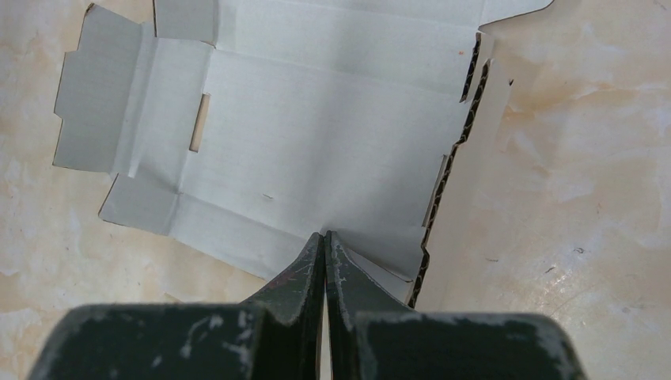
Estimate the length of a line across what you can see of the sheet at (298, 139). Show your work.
Actual span ≈ 16.4 cm
Edges: (59, 139), (460, 139)
Span in the image = 460 − 59 = 401 px
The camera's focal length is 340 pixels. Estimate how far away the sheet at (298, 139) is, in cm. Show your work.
Distance = focal length × actual span ÷ span in the image = 340 × 16.4 ÷ 401 = 13.9 cm
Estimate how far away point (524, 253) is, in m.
0.12
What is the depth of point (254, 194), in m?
0.16
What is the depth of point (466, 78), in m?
0.13
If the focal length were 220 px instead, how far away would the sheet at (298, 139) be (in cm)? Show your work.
Distance = focal length × actual span ÷ span in the image = 220 × 16.4 ÷ 401 = 9.0 cm
